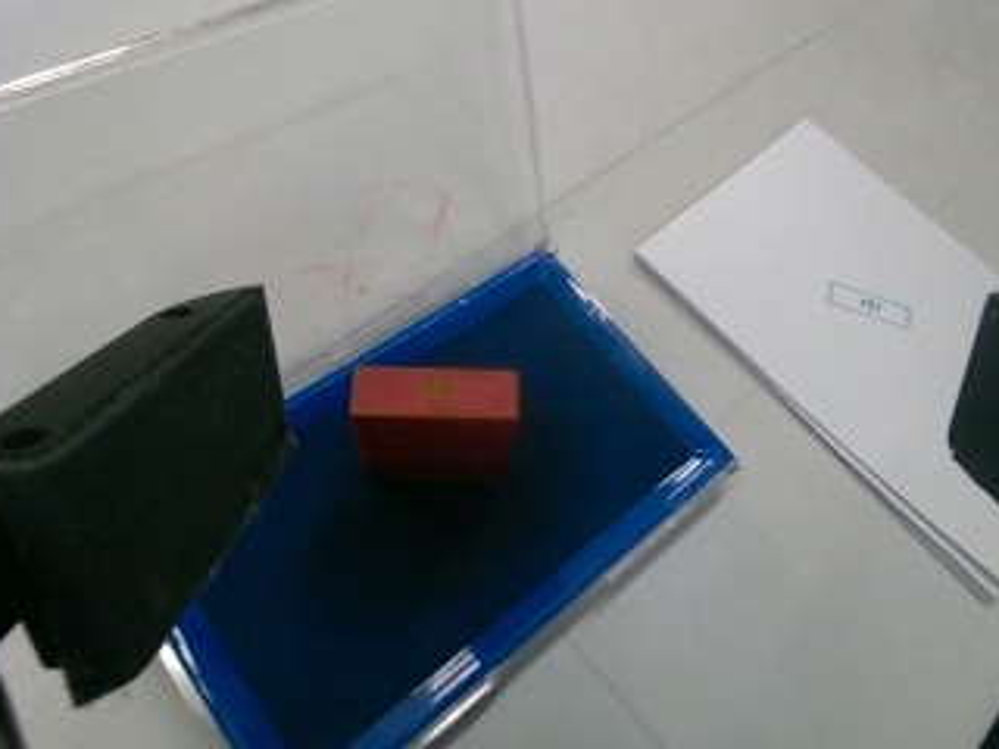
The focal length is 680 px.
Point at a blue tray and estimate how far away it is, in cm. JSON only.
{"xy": [385, 585], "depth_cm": 15.5}
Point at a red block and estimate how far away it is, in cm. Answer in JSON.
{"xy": [435, 416], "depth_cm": 14.1}
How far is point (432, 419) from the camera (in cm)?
14.1
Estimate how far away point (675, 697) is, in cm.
16.8
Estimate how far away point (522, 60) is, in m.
0.258
